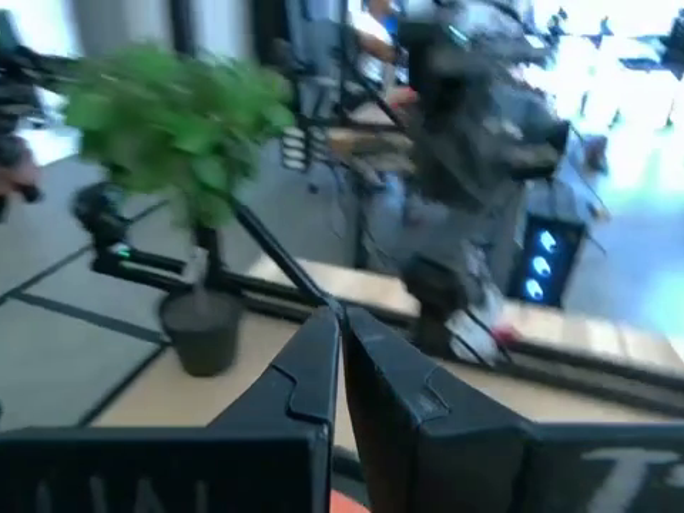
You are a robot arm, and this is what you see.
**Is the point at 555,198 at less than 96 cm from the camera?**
No.

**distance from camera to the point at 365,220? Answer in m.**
2.126 m.

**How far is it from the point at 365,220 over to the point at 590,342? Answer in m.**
1.451 m.

